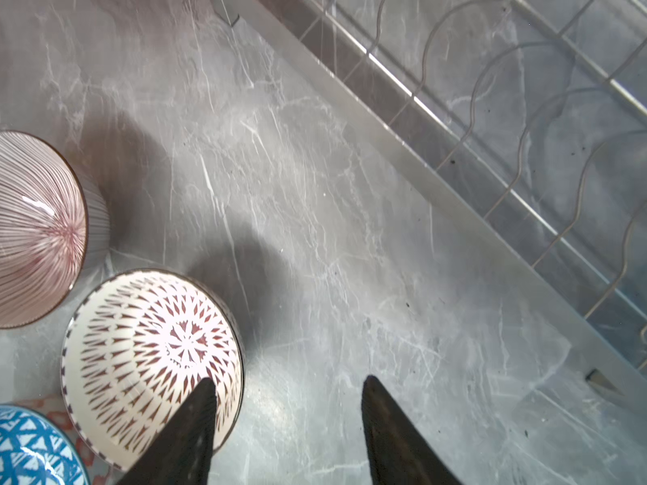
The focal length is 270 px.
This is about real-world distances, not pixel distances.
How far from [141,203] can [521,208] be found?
29.5cm

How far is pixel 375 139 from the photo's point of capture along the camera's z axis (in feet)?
0.71

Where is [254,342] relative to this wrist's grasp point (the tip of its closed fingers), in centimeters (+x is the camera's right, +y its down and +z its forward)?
(-4.4, 2.5, 11.6)

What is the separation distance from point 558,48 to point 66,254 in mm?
403

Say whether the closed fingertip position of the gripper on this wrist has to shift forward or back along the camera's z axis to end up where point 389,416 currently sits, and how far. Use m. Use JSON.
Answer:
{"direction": "back", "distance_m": 0.018}

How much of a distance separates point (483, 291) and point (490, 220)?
4.9cm

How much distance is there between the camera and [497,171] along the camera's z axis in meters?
0.22

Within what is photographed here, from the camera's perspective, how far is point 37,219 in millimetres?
187

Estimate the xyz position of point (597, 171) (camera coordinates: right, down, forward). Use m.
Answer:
(0.197, -0.048, 0.225)

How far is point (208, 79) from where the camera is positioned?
210 mm

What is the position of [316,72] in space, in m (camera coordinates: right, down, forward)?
(-0.007, -0.127, 0.215)

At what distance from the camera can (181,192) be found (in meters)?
0.21

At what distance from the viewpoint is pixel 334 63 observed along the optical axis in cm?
21.6

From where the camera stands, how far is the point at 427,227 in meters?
0.22

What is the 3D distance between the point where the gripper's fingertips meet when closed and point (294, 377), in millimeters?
127

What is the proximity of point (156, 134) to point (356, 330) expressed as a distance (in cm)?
21.8

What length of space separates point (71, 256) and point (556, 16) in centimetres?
40.8

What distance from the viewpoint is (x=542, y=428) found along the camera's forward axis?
8.71 inches

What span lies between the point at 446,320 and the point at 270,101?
0.684ft

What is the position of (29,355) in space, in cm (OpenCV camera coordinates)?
(-24.9, 9.0, 20.2)

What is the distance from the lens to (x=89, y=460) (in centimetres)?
15.4

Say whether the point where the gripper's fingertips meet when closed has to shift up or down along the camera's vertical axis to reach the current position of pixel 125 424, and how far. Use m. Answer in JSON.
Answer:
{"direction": "down", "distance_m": 0.063}
